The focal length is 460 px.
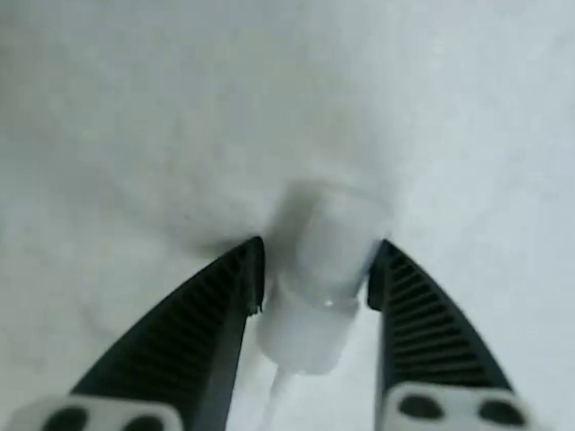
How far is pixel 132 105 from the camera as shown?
0.416ft

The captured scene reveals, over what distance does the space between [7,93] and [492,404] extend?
0.135 m

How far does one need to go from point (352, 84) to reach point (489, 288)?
0.085 m

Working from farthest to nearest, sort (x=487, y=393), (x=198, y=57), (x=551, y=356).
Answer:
(x=551, y=356) > (x=198, y=57) > (x=487, y=393)

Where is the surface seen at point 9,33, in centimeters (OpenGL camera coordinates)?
(-7.0, 4.6, -11.9)

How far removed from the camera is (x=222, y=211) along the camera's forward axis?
0.142 metres

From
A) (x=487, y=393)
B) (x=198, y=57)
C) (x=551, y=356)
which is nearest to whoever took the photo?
(x=487, y=393)

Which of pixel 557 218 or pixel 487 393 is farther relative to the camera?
pixel 557 218

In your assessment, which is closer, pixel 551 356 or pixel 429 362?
pixel 429 362

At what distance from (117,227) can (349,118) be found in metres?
0.077

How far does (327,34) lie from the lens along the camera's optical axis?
0.118m

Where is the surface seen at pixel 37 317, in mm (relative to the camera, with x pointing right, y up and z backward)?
(-82, -33, -157)

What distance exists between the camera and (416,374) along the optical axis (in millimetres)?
90

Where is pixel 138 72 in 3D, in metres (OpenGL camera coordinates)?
(-0.039, 0.037, -0.123)

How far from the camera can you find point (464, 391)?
82 mm

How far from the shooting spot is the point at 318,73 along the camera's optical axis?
0.123 m

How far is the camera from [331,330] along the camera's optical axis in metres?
0.138

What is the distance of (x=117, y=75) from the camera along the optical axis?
0.404ft

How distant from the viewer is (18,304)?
0.155 m

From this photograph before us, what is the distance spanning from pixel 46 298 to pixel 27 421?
0.085m

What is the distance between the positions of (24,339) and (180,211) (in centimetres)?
7.4

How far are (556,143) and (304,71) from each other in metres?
0.078

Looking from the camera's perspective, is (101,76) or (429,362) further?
(101,76)
